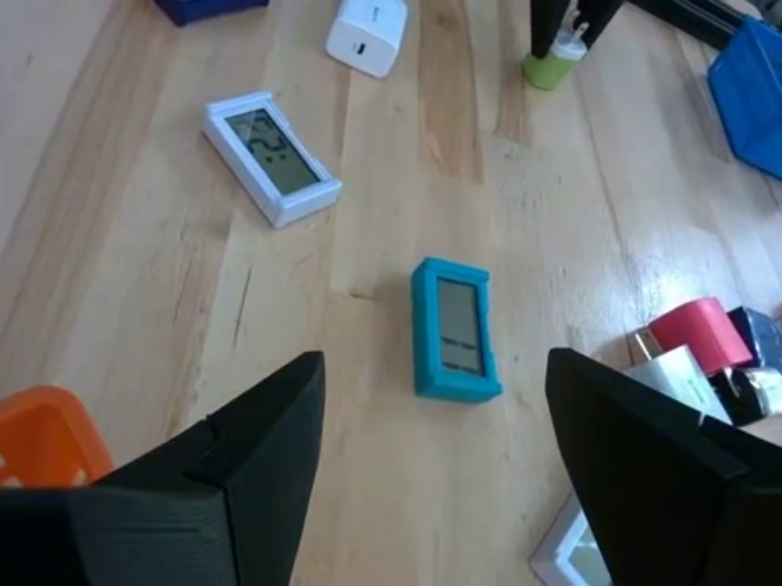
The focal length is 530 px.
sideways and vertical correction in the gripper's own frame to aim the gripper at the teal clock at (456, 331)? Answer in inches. 0.6in to the right; 1.9in down.
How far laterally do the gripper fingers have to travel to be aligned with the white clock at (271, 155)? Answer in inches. 2.7in to the left.
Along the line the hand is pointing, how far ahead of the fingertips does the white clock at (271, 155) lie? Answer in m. ~0.151m.
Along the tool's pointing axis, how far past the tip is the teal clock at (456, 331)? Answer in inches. ~4.9in.
